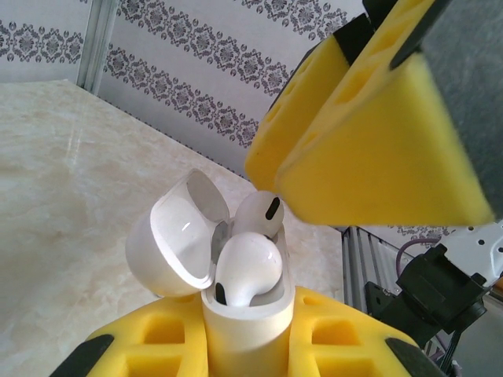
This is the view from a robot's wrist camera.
Input: Estimate how far from the lens the charging case near x=243, y=334 is. (Unit: centimetres)
Output: Roughly 6.3 centimetres from the viewpoint.
Input: Find the distance between the charging case near x=243, y=334 and the earbuds near x=251, y=265. (Unit: centimetres)
Output: I'd say 1.4 centimetres.
Input: how wide the earbuds near x=251, y=265 is? (Unit: centimetres)
Output: About 1.4 centimetres.
Input: Guess how far the earbuds near x=251, y=265 is from the lens. (Unit: centimetres)
Output: That's 6.8 centimetres.
